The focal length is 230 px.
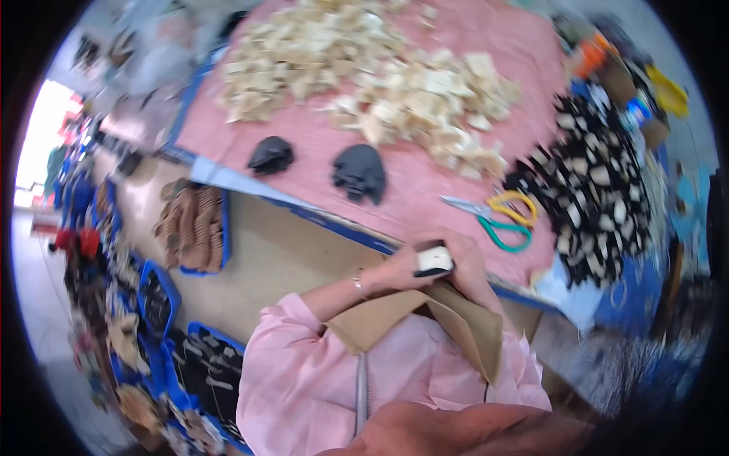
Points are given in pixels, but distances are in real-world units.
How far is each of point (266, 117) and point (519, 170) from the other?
1.804ft

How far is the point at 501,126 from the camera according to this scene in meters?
0.382

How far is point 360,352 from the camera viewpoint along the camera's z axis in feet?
0.702

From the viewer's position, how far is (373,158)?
1.251ft

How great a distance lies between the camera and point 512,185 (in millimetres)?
375

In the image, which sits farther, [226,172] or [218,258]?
[218,258]

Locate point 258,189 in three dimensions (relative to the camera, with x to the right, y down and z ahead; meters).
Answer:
(-0.236, -0.081, 0.453)

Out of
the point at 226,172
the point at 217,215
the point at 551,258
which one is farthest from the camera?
the point at 217,215

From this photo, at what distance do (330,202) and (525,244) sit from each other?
0.377 m

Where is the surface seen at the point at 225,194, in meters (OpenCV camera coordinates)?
(-0.743, -0.171, 1.027)

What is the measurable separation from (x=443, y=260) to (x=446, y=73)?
314mm

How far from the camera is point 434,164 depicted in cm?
40.3

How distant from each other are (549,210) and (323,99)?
522 mm

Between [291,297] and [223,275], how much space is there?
105.8 cm

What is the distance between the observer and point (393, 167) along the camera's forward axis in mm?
414

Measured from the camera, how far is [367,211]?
0.419 m

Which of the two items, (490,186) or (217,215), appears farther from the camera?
(217,215)

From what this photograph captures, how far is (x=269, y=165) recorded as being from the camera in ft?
1.372

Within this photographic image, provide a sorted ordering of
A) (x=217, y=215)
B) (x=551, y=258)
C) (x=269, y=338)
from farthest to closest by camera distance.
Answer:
1. (x=217, y=215)
2. (x=551, y=258)
3. (x=269, y=338)

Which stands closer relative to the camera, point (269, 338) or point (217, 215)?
point (269, 338)

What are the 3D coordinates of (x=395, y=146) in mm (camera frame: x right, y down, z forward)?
(49, -152, 417)

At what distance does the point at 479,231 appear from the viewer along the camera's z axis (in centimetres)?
38.4

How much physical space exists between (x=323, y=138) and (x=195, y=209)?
87.3 cm
